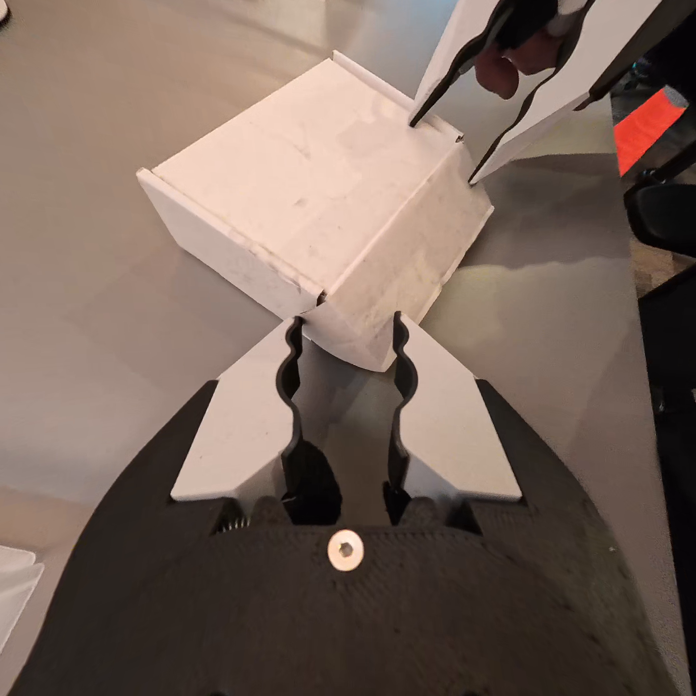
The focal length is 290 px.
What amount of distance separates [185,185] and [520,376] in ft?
0.721

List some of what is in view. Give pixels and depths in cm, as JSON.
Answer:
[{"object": "grey desk", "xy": [94, 339], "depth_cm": 15.7}]

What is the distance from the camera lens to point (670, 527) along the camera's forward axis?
18.1cm

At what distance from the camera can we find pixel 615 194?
0.279 m

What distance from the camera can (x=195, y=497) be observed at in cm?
6.1

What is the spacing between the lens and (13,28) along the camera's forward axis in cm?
22.6

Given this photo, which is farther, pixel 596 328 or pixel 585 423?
pixel 596 328

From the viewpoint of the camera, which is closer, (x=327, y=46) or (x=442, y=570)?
(x=442, y=570)

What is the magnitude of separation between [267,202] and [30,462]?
163 millimetres

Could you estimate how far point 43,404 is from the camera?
143 mm

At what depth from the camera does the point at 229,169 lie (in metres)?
0.145

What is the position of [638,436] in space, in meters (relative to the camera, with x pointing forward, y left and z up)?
(0.191, -0.190, -0.058)

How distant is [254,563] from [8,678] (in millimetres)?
157

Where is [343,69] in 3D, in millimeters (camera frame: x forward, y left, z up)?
(189, 3, 180)

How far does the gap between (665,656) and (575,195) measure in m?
0.324

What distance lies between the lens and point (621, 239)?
25.8 cm

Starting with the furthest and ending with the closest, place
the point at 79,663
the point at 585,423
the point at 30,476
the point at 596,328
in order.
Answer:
the point at 596,328
the point at 585,423
the point at 30,476
the point at 79,663

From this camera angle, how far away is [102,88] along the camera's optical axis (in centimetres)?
22.0
